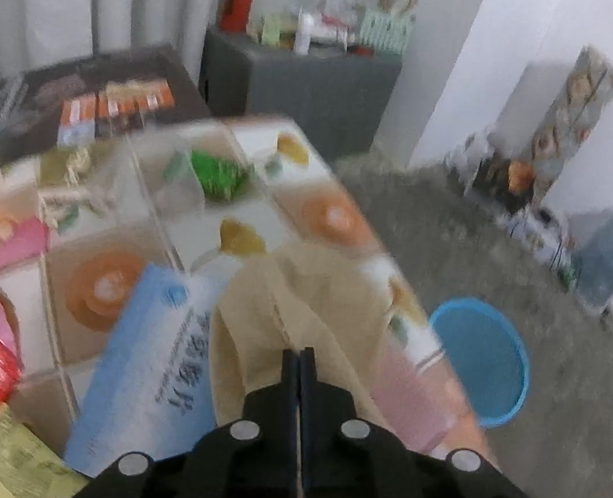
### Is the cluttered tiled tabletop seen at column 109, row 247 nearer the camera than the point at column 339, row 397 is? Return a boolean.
False

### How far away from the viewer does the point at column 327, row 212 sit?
11.6 inches

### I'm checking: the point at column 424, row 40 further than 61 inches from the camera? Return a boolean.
False

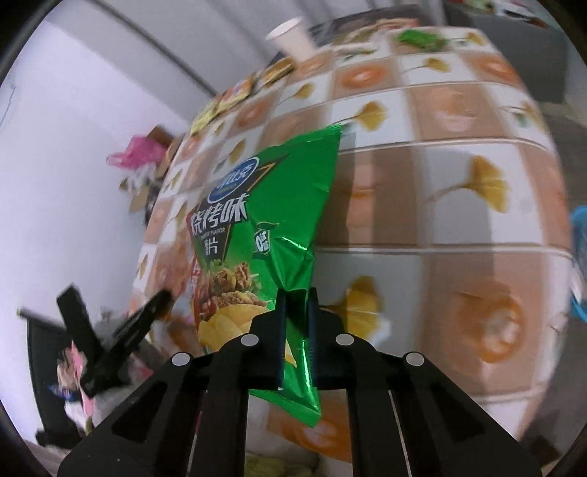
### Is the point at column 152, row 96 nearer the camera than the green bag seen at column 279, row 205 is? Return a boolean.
False

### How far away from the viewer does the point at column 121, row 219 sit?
44.2 inches

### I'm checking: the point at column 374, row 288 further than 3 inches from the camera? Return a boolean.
True

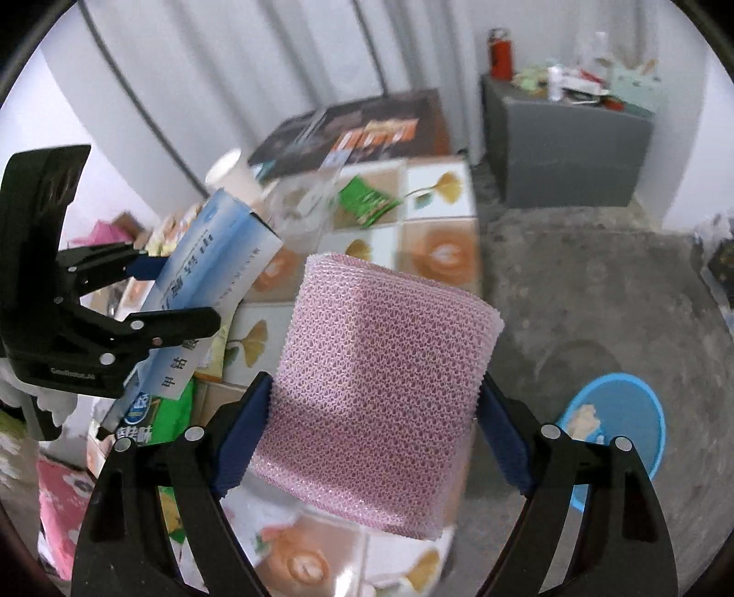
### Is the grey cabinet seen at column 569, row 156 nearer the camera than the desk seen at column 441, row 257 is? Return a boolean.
False

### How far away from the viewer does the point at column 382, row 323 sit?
4.1 inches

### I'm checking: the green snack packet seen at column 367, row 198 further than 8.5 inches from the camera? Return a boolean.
True

